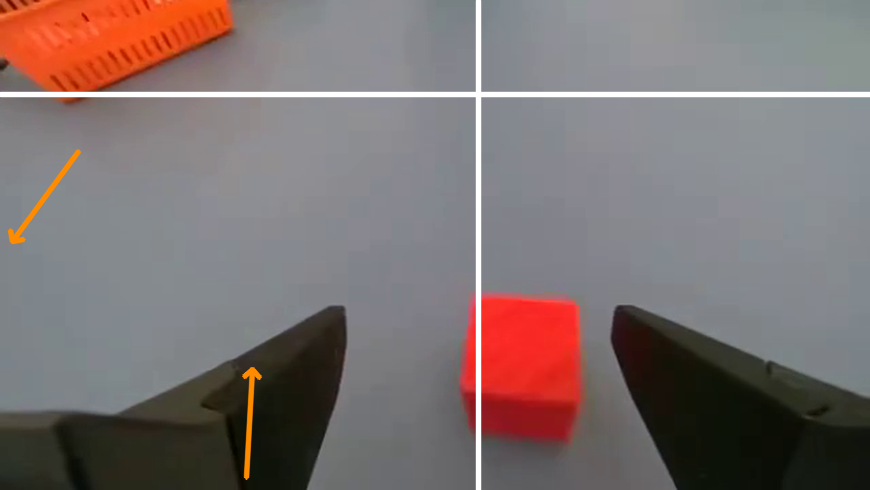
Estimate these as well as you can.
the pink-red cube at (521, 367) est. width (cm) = 3.0
